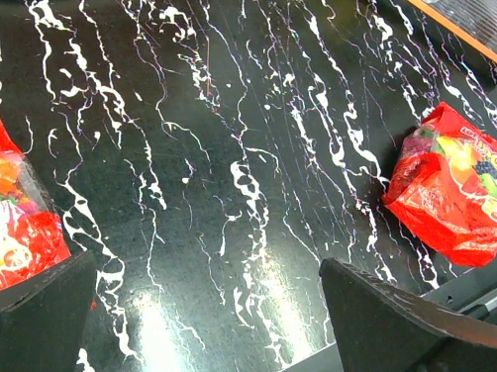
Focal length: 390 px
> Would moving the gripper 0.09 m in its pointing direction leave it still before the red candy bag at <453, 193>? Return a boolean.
True
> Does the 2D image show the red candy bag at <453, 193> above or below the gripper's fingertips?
Above
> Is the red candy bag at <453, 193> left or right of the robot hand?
Right
